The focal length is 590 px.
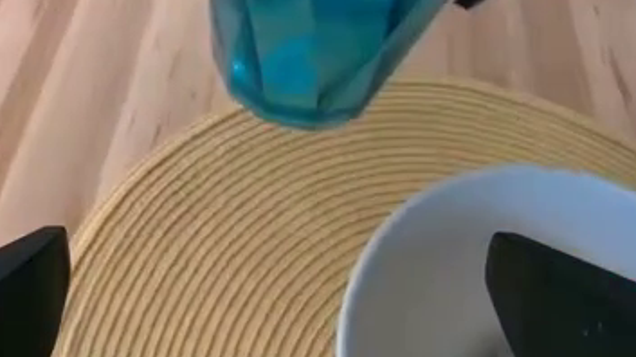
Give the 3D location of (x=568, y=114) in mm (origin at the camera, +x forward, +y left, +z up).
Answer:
(351, -140, 37)

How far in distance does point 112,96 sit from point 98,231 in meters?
0.082

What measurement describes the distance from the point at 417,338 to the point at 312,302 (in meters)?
0.053

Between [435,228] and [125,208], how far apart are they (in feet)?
0.467

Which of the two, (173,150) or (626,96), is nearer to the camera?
(173,150)

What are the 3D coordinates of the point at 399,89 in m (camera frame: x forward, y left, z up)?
(0.341, -0.045, 0.051)

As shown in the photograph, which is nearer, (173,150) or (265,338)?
(265,338)

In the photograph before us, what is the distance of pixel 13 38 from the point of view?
1.026 feet

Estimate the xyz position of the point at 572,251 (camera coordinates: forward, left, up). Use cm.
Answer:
(24.8, -10.0, -2.9)

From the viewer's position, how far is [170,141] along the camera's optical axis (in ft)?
0.965

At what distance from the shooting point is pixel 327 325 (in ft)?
0.851

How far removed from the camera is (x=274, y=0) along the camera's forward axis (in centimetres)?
13.8

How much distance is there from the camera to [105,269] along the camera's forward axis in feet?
0.826

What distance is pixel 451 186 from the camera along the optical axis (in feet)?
0.699

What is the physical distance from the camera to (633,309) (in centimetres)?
8.2

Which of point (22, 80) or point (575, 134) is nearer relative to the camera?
point (22, 80)

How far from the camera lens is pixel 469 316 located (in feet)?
0.813

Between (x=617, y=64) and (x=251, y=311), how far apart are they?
0.280m

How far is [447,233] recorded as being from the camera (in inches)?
8.96

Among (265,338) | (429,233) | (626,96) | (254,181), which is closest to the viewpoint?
(429,233)

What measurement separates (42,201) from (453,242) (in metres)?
0.185

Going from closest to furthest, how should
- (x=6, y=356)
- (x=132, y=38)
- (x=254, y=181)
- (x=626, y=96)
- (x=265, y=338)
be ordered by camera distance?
1. (x=6, y=356)
2. (x=265, y=338)
3. (x=254, y=181)
4. (x=132, y=38)
5. (x=626, y=96)
